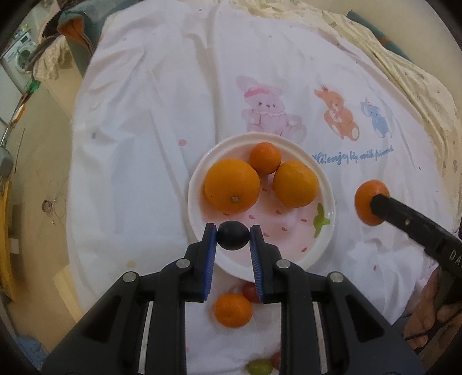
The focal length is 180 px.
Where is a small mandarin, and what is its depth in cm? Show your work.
Position in the image: (265, 157)
Opposite edges: (255, 145), (276, 170)
Size in pixels = sqrt((276 - 255)^2 + (170 - 145)^2) = 33 px
Real size: about 4.1 cm
Distance from the camera = focal length * real size / size in pixels = 180 * 4.1 / 33 = 22.4 cm
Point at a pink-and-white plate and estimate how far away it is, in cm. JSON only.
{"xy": [328, 184], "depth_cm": 23.2}
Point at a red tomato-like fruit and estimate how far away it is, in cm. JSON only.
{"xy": [250, 292], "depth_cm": 17.8}
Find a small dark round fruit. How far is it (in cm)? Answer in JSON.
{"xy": [233, 235], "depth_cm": 11.4}
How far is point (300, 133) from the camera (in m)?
0.27
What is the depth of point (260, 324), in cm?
17.4
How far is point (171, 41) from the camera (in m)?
0.30
